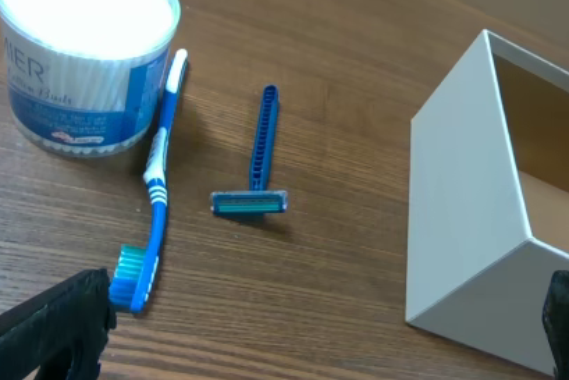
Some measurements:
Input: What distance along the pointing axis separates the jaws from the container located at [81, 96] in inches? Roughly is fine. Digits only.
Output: 5
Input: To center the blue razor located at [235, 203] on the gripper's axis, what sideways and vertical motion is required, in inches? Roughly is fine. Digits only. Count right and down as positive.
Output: -2, 3
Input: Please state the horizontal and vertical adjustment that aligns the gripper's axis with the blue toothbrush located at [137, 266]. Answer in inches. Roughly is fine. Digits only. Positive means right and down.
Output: -4, 3
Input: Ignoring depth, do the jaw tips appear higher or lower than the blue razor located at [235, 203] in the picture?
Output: Lower
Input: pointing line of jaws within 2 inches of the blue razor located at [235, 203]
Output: No
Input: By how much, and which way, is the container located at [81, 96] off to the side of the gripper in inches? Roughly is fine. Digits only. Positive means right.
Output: -5
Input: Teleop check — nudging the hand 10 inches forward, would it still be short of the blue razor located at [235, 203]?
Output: No
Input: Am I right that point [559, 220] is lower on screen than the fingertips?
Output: No
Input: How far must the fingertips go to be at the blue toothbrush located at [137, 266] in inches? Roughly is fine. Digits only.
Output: 6
